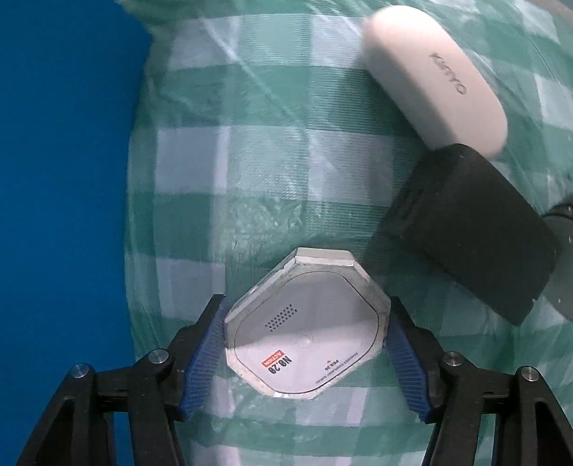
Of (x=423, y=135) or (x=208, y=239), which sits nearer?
(x=423, y=135)

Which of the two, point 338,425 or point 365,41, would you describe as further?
point 338,425

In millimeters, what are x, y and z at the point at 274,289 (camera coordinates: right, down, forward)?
(-4, 20, 102)

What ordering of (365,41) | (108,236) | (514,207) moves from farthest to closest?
(108,236) → (365,41) → (514,207)

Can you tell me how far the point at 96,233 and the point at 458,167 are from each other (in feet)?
0.453

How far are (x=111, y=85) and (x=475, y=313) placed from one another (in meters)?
0.201

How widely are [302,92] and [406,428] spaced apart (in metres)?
0.186

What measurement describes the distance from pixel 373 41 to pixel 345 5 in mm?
42

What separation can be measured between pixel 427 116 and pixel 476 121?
0.019m

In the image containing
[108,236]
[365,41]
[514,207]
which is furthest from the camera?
[108,236]

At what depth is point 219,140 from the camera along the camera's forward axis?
11.7 centimetres

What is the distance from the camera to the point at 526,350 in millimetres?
114

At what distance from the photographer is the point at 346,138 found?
0.369 ft

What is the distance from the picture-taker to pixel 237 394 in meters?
0.133

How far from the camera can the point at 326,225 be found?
0.387ft

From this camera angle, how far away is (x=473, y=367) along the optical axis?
0.066 meters

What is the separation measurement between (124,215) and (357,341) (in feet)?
0.395

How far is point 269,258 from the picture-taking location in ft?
0.400

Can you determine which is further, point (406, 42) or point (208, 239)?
point (208, 239)

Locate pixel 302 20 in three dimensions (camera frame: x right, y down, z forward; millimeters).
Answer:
(6, -99, 106)

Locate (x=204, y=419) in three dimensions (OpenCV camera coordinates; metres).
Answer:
(-0.050, 0.109, 0.138)

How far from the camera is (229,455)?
0.141 meters

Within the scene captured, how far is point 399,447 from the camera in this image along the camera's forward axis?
0.428 ft
